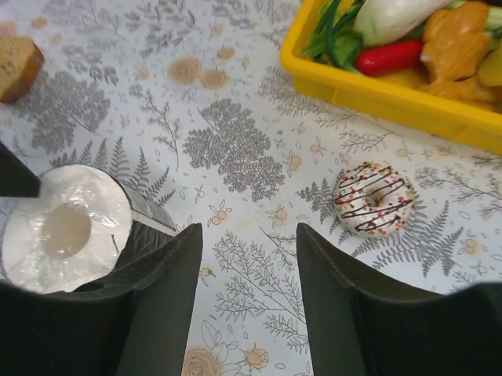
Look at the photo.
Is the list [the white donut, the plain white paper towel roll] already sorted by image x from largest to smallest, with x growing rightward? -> yes
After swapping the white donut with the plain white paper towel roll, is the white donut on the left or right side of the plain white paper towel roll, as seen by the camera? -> left
